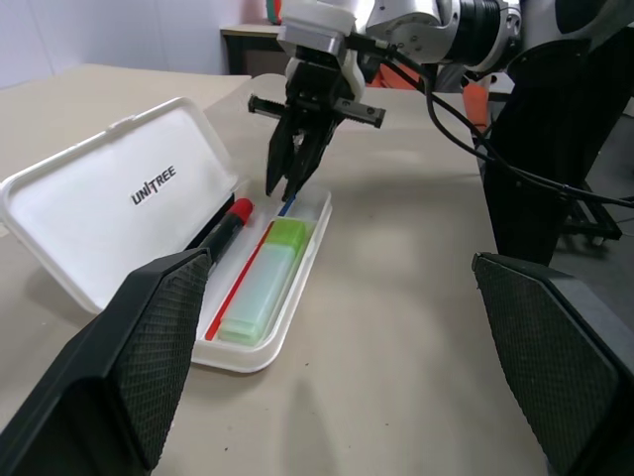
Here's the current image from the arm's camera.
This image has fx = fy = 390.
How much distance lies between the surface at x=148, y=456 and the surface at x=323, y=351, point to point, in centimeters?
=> Around 16.5 cm.
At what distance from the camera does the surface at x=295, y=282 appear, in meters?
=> It's roughly 0.241 m from the lens.
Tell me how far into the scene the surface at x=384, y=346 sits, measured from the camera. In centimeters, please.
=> Estimated at 22.8 cm.
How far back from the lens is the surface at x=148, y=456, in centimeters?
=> Close to 6.6 cm.
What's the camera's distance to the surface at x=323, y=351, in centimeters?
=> 22.6 cm.
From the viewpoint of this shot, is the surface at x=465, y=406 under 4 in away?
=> nope
